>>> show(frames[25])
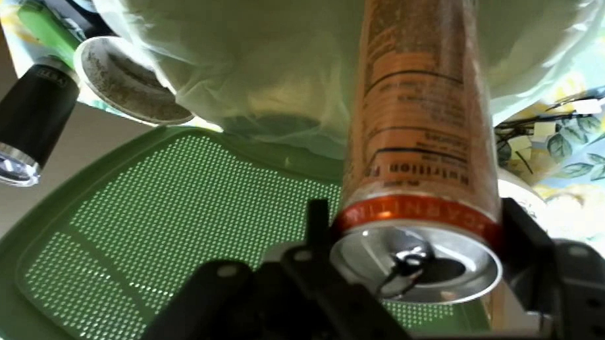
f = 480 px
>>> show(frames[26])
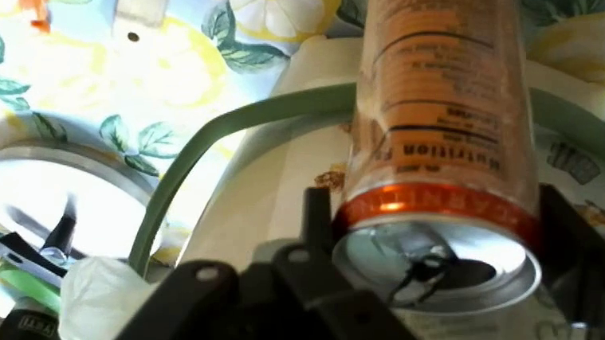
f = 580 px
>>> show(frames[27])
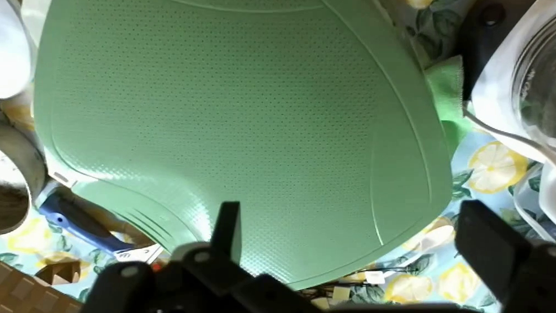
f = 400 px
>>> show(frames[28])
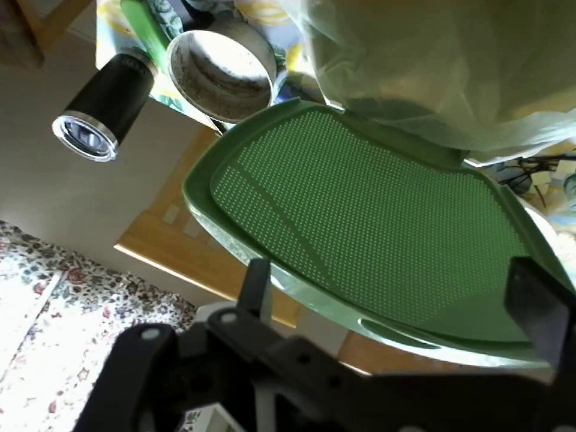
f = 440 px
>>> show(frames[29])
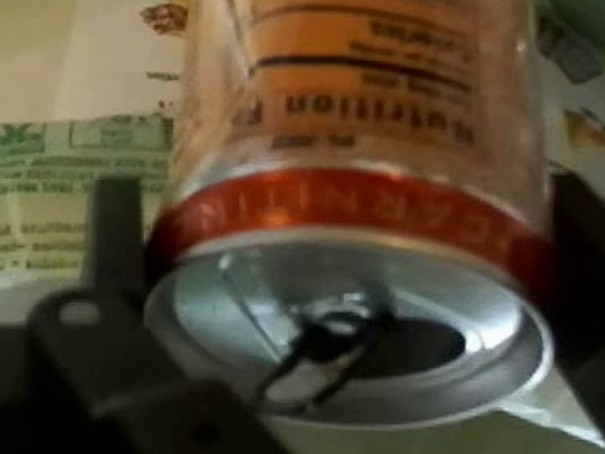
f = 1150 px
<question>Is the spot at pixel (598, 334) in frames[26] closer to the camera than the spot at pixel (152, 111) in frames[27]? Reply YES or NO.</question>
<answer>YES</answer>
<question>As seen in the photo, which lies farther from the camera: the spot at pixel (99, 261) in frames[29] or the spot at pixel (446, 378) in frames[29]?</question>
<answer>the spot at pixel (446, 378) in frames[29]</answer>
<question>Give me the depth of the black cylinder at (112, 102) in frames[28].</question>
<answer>about 65.6 cm</answer>
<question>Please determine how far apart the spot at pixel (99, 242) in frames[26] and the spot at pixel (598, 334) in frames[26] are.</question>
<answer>about 46.3 cm</answer>
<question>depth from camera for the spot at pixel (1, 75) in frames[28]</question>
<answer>about 148.5 cm</answer>
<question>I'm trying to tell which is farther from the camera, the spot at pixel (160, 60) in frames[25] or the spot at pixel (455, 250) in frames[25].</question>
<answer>the spot at pixel (160, 60) in frames[25]</answer>
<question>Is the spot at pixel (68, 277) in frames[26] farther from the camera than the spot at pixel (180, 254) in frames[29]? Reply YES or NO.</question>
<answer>YES</answer>
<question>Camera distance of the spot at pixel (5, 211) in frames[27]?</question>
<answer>about 53.2 cm</answer>
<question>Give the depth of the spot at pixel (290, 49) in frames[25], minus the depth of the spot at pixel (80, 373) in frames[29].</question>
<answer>22.1 cm</answer>
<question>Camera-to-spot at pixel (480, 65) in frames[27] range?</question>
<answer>about 39.6 cm</answer>
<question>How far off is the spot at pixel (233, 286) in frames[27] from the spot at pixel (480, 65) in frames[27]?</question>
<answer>about 38.3 cm</answer>
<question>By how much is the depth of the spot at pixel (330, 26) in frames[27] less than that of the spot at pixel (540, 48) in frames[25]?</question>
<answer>4.0 cm</answer>
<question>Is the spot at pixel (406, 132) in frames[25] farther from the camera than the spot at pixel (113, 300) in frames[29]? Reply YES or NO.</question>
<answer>YES</answer>
